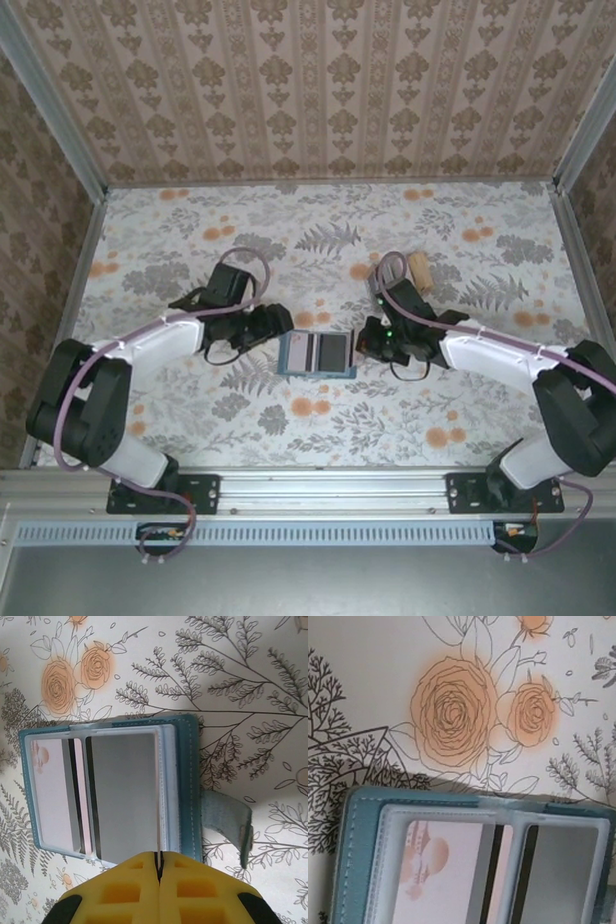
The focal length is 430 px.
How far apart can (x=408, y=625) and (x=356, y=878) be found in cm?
8.2

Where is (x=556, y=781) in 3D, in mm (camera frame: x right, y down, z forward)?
(42, 6, 202)

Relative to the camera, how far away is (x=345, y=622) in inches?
4.91

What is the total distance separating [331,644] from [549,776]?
4.51 inches

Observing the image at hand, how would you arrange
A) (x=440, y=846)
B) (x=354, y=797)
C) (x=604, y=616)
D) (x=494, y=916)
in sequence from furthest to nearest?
(x=604, y=616)
(x=494, y=916)
(x=440, y=846)
(x=354, y=797)

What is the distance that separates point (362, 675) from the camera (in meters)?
0.130

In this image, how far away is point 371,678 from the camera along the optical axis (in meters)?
0.133

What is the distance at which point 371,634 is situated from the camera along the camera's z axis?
131 mm

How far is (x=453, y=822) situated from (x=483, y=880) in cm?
3.0

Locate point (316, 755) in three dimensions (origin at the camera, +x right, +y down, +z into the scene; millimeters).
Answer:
(-44, -4, 124)

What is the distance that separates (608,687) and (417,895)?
14.0 centimetres

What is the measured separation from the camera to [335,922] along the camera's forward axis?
122mm

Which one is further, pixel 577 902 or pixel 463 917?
pixel 577 902

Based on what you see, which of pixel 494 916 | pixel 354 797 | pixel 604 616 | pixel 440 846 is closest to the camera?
pixel 354 797

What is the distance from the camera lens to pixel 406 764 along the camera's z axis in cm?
14.6

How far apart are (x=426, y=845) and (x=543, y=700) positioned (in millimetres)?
85

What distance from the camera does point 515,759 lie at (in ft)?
0.596

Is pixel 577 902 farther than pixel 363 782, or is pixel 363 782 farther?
pixel 577 902

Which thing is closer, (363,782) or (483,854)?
(363,782)

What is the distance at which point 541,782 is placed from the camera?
19.5 cm

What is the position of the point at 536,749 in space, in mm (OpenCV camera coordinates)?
(31, -9, 189)

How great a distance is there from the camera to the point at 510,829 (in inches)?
6.66

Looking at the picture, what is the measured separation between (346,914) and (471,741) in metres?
0.078
